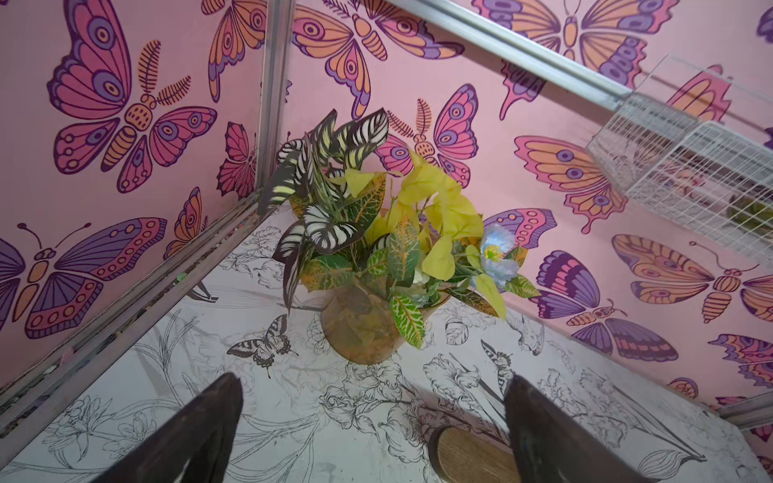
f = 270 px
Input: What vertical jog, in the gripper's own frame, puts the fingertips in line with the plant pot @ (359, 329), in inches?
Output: Down by 6.8 inches
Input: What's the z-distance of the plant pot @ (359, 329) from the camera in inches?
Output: About 13.9 inches
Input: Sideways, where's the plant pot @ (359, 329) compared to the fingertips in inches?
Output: Left by 0.7 inches
